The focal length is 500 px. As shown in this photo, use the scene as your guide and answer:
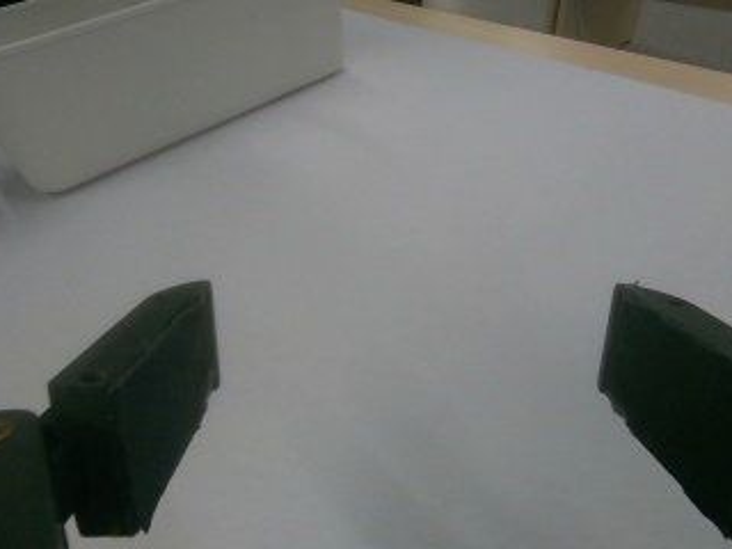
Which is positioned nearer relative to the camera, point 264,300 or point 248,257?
point 264,300

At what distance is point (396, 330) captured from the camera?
225 millimetres

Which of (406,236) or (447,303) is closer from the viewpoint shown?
(447,303)

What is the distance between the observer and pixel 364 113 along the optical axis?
37.3 centimetres

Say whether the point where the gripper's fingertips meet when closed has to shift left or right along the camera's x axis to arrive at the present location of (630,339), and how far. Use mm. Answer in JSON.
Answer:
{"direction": "right", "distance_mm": 40}

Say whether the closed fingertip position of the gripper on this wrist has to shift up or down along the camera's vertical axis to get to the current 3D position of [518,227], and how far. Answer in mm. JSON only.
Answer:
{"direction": "up", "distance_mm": 32}

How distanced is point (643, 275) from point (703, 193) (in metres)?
0.079

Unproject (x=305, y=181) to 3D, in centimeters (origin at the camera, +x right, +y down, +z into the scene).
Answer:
(-3.9, -5.9, 31.7)

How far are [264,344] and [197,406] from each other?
0.459 ft

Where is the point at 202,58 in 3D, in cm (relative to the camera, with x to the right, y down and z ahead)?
(-11.3, -15.0, 34.2)

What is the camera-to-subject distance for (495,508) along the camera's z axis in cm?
16.7

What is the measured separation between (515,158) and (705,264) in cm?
12.3

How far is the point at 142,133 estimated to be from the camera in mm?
343

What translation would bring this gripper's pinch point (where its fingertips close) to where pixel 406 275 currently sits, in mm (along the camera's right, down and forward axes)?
(12, -6, 137)

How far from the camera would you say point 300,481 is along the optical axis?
180mm

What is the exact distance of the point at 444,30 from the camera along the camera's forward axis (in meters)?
0.513

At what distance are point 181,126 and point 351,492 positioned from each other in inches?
11.39

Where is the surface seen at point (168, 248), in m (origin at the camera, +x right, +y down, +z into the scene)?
(-0.113, -0.015, 0.283)

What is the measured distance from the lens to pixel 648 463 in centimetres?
17.2

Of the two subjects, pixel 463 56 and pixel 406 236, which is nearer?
pixel 406 236

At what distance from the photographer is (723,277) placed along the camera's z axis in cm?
22.7

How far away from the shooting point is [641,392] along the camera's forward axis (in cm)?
8.8

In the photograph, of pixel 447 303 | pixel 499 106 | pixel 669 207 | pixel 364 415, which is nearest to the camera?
pixel 364 415

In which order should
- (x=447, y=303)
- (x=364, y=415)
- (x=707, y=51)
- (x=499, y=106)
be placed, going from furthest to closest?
1. (x=707, y=51)
2. (x=499, y=106)
3. (x=447, y=303)
4. (x=364, y=415)

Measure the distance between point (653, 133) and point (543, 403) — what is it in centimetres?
22.0

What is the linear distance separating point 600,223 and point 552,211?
25 millimetres

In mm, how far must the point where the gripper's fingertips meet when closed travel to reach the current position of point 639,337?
47
